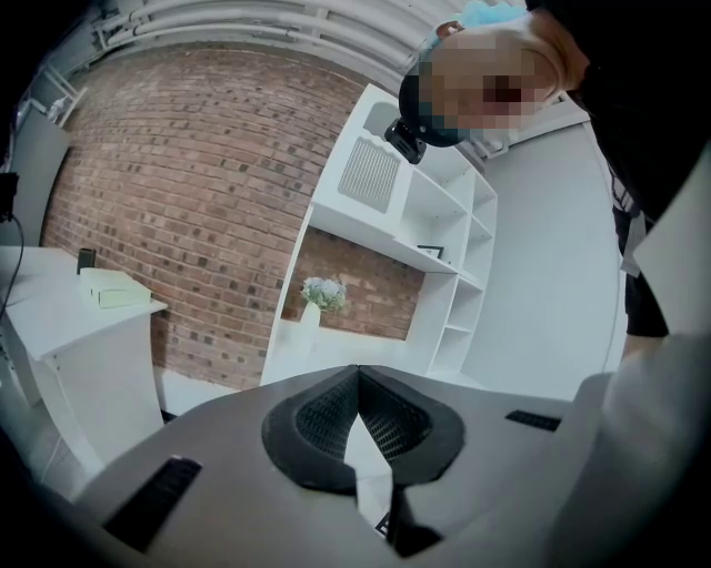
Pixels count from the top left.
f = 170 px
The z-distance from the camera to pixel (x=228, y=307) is 644 mm.
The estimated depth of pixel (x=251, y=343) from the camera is 694 mm.
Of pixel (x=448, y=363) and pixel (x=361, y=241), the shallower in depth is pixel (x=361, y=241).
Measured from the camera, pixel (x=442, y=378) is 710 mm away.
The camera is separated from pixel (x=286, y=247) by 719 mm.
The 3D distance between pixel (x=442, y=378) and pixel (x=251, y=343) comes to 946 mm.
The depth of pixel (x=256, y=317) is 695 mm.
